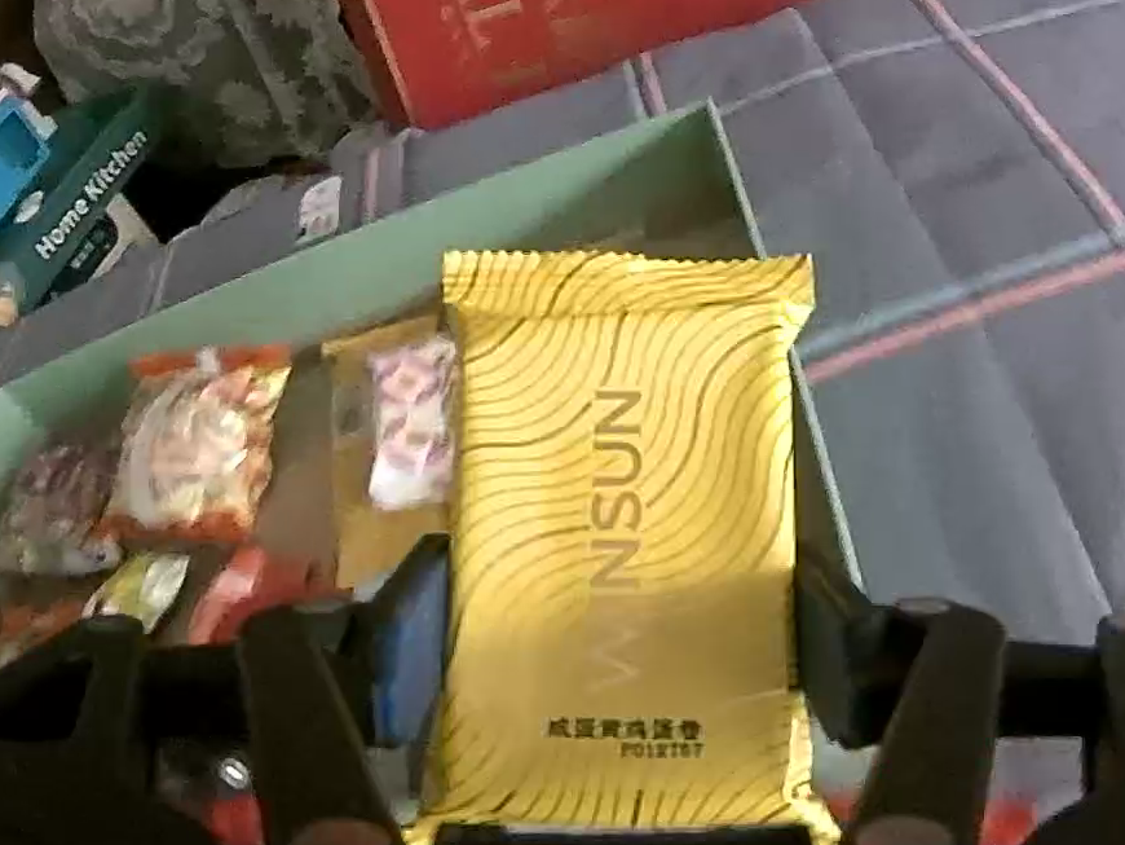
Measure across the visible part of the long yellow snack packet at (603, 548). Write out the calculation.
Actual size ≈ 4.9 cm
Opposite edges: (452, 544), (794, 555)
Apparent size = sqrt((794 - 452)^2 + (555 - 544)^2) = 342 px
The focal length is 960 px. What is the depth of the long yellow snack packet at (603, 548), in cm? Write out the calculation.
Distance = focal length * actual size / apparent size = 960 * 4.9 / 342 = 13.8 cm
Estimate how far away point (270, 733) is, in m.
0.068
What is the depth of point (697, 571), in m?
0.132
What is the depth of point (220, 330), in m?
0.402
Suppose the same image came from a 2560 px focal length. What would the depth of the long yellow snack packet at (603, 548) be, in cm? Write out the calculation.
Distance = focal length * actual size / apparent size = 2560 * 4.9 / 342 = 36.7 cm
